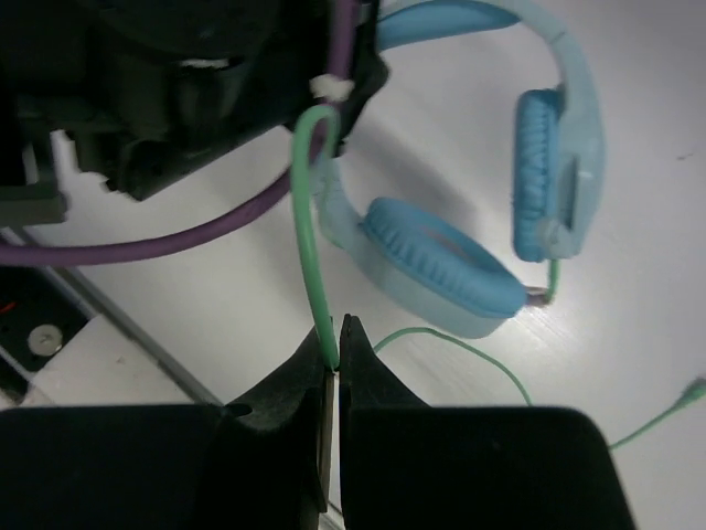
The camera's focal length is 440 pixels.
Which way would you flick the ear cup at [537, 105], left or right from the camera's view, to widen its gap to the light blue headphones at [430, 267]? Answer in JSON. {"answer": "right"}
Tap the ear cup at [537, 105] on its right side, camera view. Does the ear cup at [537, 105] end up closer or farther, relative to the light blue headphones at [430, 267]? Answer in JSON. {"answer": "closer"}
